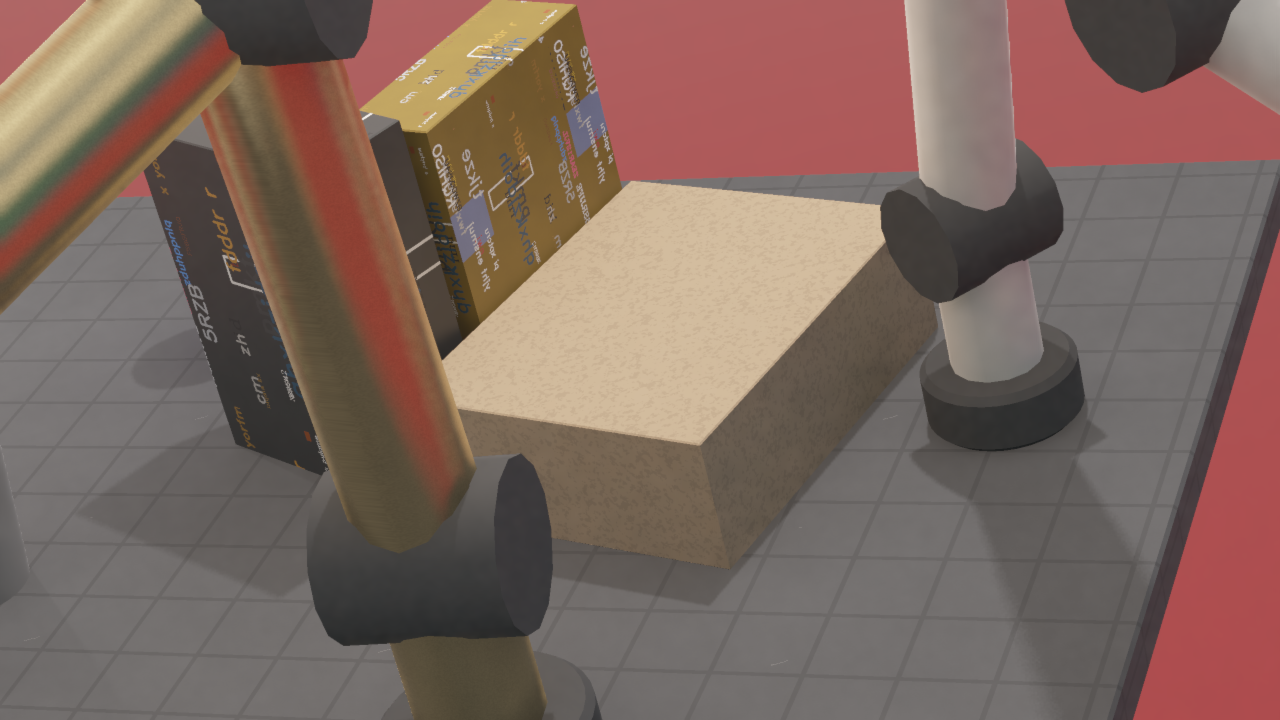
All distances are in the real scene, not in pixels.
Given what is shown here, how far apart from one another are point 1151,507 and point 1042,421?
0.294 ft

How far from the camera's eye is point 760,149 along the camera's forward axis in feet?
12.51

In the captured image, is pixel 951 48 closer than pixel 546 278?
Yes

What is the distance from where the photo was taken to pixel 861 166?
371.5 cm

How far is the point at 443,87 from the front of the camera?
1687 mm

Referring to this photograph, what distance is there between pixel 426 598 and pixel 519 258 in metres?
0.39

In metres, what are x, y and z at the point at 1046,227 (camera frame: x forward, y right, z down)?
(1.584, 0.212, -0.069)

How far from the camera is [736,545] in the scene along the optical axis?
1.59m

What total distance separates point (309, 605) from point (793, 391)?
286 millimetres

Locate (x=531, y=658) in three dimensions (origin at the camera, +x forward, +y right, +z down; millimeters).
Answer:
(1443, -52, 142)

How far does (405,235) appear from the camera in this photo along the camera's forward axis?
1.65 metres

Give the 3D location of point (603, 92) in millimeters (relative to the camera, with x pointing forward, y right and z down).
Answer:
(4053, -49, -357)

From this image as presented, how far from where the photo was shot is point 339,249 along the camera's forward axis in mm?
1285

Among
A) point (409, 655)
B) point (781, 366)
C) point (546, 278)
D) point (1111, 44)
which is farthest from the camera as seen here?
point (546, 278)

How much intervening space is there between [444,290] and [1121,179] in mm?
440

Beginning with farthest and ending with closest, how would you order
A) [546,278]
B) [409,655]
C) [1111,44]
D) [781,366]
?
[546,278], [781,366], [409,655], [1111,44]

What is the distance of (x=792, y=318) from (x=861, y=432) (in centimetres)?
8.3

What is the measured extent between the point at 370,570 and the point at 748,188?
0.63 metres

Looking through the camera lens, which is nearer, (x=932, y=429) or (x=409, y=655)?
(x=409, y=655)

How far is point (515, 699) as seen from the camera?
143.1 cm

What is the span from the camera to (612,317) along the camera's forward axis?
1676 mm

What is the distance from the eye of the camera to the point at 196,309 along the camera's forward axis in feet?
5.75

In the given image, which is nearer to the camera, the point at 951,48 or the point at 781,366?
the point at 951,48
